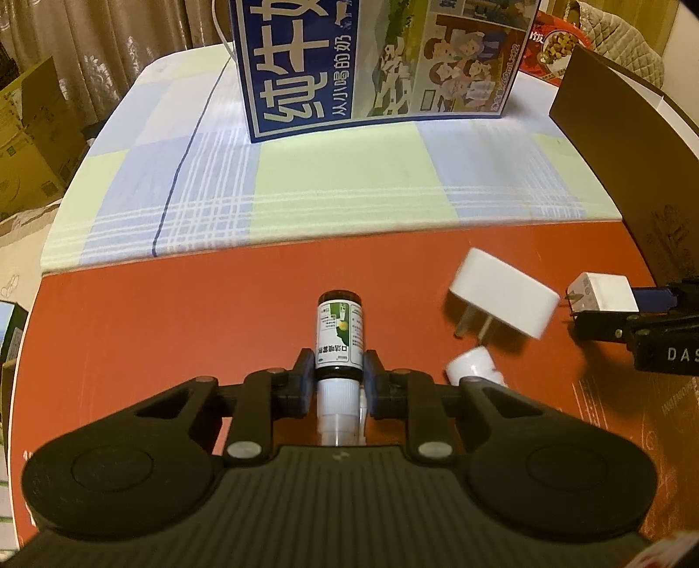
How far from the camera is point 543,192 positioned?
25.1 cm

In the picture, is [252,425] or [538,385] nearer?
[252,425]

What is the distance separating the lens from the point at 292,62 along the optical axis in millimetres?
208

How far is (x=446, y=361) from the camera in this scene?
0.172m

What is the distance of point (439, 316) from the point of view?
18.7cm

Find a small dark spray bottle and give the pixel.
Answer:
(340, 333)

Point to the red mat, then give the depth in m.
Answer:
[175, 333], 0.176 m

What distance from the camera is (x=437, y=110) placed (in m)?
0.286

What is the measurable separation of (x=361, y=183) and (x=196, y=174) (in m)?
0.137

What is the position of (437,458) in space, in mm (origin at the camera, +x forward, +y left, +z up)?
(58, -20, -37)

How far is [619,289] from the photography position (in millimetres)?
167

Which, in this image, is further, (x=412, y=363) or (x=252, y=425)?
(x=412, y=363)

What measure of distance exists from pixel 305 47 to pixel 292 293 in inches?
7.18

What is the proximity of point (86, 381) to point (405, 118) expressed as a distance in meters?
0.342

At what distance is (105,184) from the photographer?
0.241 meters

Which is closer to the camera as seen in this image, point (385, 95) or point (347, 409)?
point (347, 409)

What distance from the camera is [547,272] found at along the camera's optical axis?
0.206 m

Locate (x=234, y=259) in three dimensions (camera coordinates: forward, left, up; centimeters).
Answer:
(20.4, 6.9, 1.2)

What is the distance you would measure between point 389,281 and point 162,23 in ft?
4.652
